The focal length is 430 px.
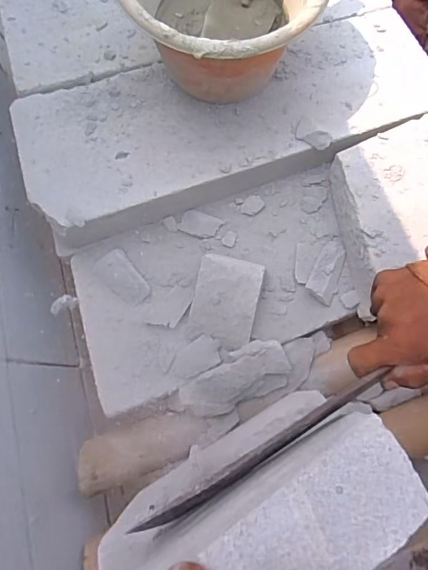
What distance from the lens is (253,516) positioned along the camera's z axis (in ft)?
0.911

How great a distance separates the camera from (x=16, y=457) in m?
0.512

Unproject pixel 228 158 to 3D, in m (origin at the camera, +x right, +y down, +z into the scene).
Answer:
(0.019, -0.167, 0.536)

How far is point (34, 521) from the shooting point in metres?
0.514

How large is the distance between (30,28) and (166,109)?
23.7 centimetres

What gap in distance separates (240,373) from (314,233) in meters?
0.202

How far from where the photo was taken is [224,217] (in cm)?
59.0

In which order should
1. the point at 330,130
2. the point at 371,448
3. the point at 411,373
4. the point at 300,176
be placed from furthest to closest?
1. the point at 300,176
2. the point at 330,130
3. the point at 411,373
4. the point at 371,448

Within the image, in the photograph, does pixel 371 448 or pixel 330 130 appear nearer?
pixel 371 448

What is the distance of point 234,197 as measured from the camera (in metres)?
0.591

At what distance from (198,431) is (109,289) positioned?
0.196 metres

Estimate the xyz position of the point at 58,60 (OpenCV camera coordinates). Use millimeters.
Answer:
(-215, -312, 563)

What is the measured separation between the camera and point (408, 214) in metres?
0.508

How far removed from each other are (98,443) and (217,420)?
142mm

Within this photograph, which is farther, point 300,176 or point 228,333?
point 300,176

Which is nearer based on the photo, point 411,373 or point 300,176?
point 411,373

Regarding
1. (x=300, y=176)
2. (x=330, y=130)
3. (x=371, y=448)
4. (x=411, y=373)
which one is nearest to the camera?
(x=371, y=448)

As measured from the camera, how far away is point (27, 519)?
50.4 cm

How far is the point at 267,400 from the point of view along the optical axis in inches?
22.13

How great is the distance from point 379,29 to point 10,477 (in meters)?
0.719

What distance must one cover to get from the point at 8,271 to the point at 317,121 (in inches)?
16.99

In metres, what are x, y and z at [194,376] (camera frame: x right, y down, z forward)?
(-0.018, 0.090, 0.547)

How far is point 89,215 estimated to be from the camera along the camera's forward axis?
52.1cm
